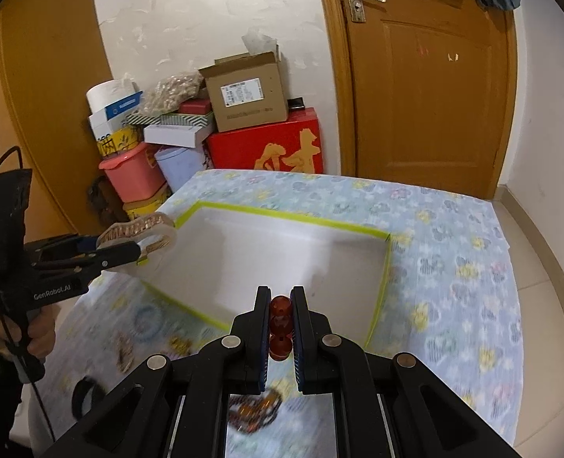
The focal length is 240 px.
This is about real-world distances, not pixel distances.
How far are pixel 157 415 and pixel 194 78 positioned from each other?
0.815 metres

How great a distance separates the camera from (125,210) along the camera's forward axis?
2.767ft

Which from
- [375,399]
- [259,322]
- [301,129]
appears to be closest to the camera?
[375,399]

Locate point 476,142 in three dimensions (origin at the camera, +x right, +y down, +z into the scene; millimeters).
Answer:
(909, -409, 798)

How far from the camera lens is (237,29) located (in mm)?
648

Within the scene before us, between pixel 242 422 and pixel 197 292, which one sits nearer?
pixel 242 422

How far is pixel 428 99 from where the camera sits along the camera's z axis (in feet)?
2.375

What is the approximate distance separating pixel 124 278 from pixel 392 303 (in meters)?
0.358

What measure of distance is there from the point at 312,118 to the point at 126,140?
672mm

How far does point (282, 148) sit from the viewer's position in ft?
2.666

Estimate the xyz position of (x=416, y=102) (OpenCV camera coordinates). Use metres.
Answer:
(0.531, -0.498, 0.746)

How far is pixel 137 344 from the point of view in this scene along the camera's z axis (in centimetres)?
21.9

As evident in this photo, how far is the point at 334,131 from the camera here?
0.915 metres

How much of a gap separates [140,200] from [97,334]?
0.738 m

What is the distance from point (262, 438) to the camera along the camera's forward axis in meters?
0.140

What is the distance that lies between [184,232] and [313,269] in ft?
0.648

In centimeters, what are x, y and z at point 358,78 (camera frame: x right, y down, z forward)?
(27.8, -54.6, 72.0)

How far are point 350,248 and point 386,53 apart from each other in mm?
803

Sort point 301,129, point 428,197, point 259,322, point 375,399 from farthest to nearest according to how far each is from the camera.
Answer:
point 301,129, point 428,197, point 259,322, point 375,399

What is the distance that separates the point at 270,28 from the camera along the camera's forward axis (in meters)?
0.646

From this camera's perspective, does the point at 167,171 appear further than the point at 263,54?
Yes

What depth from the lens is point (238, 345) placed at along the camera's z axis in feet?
0.224

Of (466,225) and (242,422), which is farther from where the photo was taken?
(466,225)
